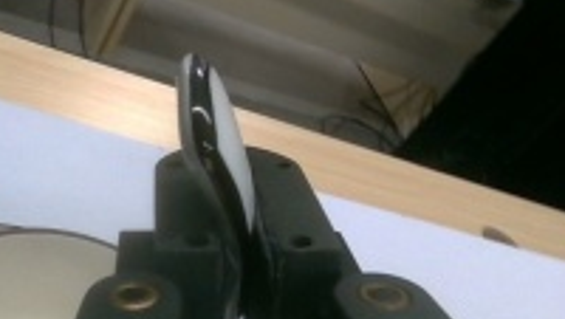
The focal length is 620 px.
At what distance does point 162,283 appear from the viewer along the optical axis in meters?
0.073

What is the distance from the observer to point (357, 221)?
0.438 m

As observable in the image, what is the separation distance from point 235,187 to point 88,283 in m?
0.131

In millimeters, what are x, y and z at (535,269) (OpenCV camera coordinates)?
(198, 89, 538)

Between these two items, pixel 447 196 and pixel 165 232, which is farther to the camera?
pixel 447 196

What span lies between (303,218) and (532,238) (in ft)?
1.957

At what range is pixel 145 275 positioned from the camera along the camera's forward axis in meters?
0.074

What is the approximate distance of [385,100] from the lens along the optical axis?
2331 mm

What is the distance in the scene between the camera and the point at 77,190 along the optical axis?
0.308m

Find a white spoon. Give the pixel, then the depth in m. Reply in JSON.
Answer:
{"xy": [213, 125], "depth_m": 0.093}

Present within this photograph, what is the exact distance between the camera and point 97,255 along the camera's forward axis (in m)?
0.198

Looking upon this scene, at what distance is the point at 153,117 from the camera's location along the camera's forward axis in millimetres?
431

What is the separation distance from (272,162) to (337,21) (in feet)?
5.506

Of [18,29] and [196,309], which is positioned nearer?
[196,309]

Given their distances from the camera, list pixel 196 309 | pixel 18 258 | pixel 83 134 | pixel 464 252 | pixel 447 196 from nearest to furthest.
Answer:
pixel 196 309
pixel 18 258
pixel 83 134
pixel 464 252
pixel 447 196

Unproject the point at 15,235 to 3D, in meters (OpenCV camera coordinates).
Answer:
(-0.083, 0.024, 0.180)

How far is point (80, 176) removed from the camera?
1.035 ft

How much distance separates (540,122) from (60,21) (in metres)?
1.176
